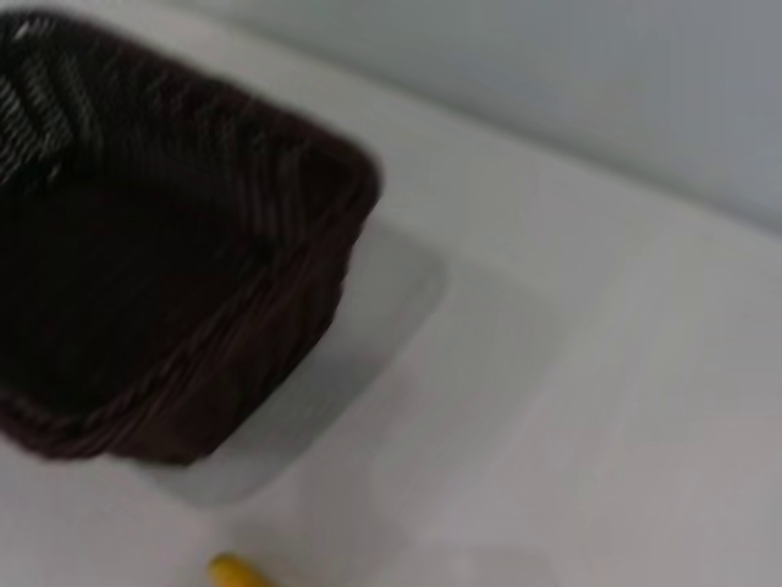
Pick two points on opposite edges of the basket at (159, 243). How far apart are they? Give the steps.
Real span ≈ 20.4 cm
Edge pixels: (190, 67), (190, 462)
Apparent span = 462 - 67 = 395 px
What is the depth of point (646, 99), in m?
0.453
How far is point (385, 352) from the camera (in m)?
0.403
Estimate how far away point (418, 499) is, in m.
0.351
